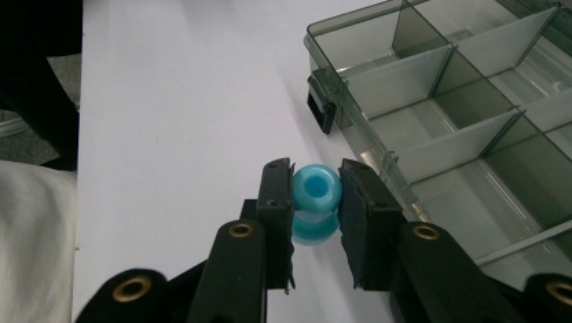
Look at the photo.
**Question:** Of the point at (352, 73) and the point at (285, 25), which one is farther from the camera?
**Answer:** point at (285, 25)

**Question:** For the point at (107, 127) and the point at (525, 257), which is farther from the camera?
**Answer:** point at (107, 127)

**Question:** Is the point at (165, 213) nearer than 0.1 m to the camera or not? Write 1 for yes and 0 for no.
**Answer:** 0

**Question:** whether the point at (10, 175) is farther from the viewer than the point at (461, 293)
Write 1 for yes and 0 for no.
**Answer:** 1

